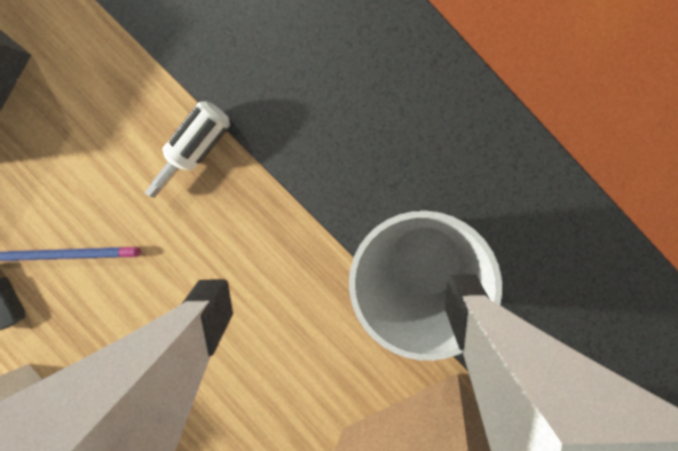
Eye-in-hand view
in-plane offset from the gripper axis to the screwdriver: 0.108 metres to the left; 0.013 metres up
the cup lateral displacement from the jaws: 0.045 metres to the right
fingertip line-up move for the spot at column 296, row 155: 0.038 metres to the left; 0.003 metres up
